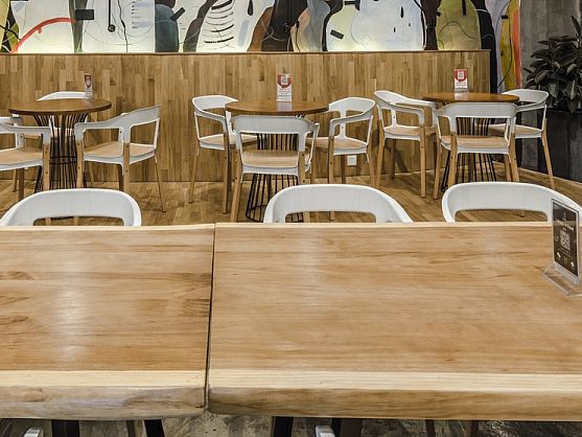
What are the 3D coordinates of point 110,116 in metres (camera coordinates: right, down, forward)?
(-1.82, -1.03, 6.27)

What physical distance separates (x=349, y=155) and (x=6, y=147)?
3.10 meters

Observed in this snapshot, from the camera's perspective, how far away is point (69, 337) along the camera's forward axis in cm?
121

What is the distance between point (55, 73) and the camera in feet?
19.7

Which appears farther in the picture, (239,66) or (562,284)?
(239,66)

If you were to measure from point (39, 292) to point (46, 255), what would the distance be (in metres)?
0.25

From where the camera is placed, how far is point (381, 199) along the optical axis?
7.62 feet

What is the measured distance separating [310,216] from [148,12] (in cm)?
271

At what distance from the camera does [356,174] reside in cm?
647

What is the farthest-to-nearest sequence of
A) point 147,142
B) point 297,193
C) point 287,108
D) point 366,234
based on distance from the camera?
point 147,142, point 287,108, point 297,193, point 366,234

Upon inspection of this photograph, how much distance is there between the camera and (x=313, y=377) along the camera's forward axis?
3.55 ft

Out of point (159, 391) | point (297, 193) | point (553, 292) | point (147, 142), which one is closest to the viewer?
point (159, 391)

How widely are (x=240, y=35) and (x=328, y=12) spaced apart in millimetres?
945

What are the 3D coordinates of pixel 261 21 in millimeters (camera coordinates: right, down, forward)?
(-313, -2017, 6391)

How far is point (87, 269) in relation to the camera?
1560mm

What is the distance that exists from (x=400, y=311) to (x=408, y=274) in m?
0.22

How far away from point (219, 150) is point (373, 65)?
6.43 ft

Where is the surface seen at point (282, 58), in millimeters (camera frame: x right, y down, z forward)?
(-102, -1592, 6240)

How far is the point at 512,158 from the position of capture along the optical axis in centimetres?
511

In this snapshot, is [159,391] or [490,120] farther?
[490,120]

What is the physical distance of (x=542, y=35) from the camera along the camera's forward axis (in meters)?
7.24

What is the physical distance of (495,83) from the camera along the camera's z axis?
7.25 meters

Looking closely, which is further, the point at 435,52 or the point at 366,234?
the point at 435,52
